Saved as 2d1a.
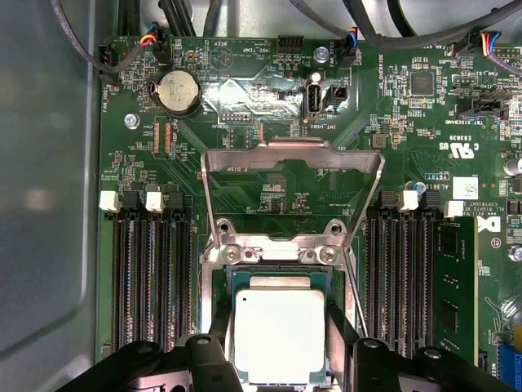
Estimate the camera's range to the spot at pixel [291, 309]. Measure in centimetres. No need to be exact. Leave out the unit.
15
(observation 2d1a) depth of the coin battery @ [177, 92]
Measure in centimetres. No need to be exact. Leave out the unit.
15
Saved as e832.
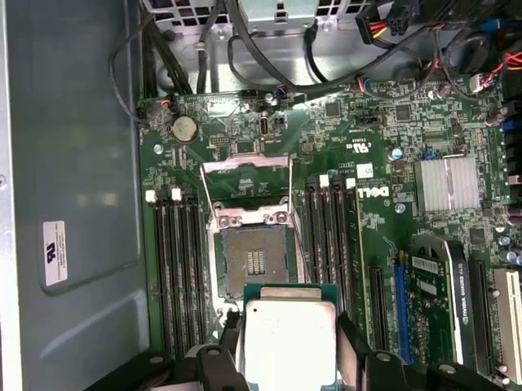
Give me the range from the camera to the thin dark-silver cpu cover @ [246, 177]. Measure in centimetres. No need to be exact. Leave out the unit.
26
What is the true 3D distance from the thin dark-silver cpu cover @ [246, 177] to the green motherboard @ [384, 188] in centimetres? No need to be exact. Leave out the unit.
11
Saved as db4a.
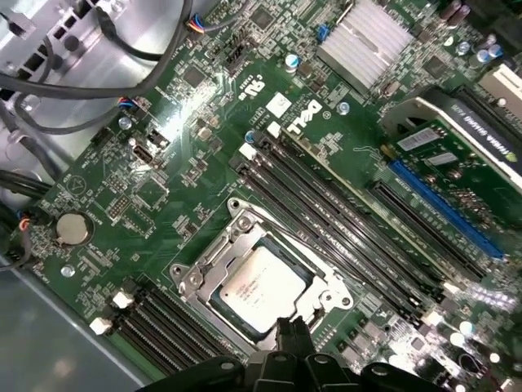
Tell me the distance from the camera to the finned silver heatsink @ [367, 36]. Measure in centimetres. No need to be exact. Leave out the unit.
20
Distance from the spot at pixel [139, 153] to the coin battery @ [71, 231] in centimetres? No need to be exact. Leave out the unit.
6
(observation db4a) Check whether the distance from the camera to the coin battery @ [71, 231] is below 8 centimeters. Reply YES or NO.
NO
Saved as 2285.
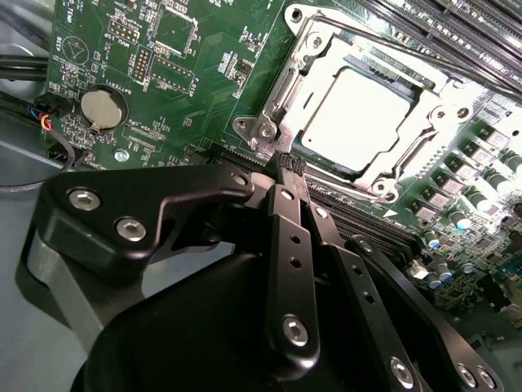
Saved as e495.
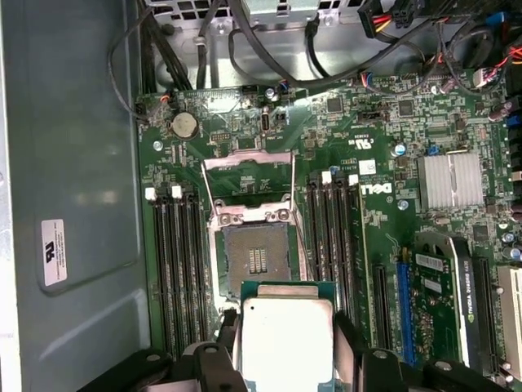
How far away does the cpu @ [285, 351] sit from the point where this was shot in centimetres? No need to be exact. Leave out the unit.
14
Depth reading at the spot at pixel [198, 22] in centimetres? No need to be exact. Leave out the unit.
27
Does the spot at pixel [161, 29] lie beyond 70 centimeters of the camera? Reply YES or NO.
NO
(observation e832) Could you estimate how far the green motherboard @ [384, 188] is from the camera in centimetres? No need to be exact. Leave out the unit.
26
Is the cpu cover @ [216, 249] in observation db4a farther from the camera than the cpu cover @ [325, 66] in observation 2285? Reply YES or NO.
YES
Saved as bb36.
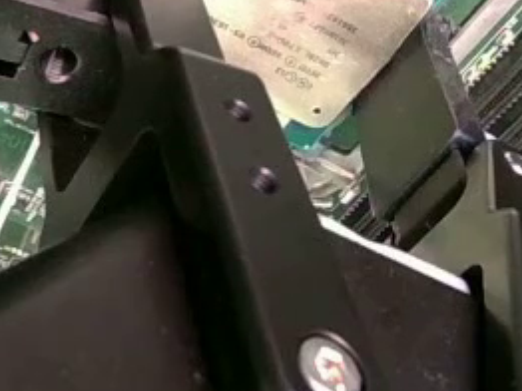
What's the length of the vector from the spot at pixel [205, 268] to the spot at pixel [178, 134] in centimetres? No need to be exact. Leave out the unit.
2
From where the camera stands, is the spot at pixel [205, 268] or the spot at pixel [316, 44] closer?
spot at pixel [205, 268]
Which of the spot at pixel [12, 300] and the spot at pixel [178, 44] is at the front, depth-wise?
spot at pixel [12, 300]
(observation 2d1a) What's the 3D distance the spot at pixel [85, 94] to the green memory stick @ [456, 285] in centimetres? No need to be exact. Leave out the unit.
19
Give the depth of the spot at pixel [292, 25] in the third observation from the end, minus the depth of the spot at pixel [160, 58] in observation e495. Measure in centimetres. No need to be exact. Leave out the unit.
-14
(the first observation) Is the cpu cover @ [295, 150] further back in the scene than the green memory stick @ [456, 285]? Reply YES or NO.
NO
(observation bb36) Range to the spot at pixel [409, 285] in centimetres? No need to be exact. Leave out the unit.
9
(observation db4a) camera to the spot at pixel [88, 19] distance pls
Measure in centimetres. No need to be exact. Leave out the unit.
21
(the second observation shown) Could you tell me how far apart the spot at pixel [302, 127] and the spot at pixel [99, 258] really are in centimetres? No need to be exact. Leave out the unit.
18
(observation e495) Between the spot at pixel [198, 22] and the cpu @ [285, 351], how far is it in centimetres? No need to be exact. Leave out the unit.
26
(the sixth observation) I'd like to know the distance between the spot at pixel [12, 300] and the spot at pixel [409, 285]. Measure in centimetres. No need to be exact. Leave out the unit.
5
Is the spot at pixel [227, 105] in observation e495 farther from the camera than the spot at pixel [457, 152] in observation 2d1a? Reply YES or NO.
YES
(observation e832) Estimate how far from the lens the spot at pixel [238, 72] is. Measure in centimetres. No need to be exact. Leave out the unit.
28
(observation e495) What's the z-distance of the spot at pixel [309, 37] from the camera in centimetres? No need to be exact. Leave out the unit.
27
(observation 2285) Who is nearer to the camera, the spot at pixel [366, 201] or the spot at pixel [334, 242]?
spot at pixel [334, 242]
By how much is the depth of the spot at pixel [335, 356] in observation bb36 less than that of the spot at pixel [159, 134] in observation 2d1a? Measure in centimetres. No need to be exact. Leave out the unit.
9
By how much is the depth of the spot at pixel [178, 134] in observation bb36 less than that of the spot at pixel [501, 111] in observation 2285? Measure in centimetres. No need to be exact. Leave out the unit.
7
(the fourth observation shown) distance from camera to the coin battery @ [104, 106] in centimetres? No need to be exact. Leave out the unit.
16
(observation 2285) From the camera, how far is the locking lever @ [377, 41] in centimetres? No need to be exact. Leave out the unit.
14
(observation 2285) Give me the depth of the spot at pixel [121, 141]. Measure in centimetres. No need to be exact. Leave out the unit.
18
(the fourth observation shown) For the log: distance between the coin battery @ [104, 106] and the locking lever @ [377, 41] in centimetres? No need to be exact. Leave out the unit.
13
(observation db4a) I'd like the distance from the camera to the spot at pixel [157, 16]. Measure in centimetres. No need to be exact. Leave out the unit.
22
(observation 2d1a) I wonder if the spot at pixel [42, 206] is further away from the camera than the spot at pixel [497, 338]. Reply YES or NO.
NO
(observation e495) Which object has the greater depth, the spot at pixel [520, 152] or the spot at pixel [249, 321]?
spot at pixel [520, 152]
